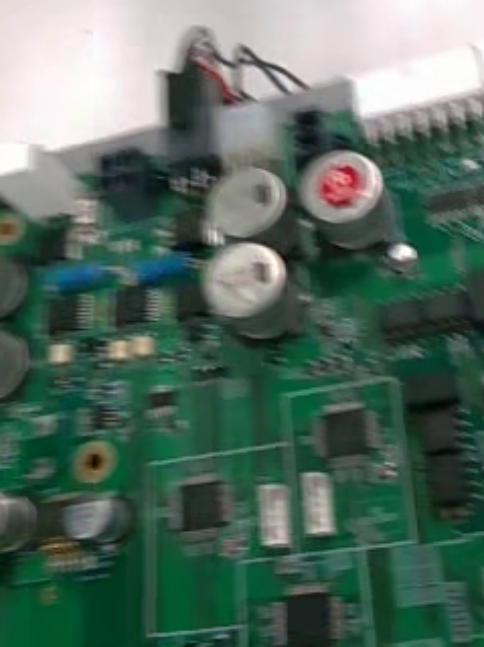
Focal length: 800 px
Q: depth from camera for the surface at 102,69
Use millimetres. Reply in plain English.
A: Along the camera's viewing axis, the surface at 102,69 is 446 millimetres out.
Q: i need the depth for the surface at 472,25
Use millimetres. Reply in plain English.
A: The camera is separated from the surface at 472,25 by 372 millimetres.
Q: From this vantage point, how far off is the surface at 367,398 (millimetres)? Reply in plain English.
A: The surface at 367,398 is at a depth of 172 millimetres.
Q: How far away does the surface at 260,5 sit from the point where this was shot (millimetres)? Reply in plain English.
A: Judging by eye, the surface at 260,5 is 426 millimetres from the camera.
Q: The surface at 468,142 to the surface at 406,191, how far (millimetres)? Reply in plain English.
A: Straight-line distance, the surface at 468,142 to the surface at 406,191: 19 millimetres.
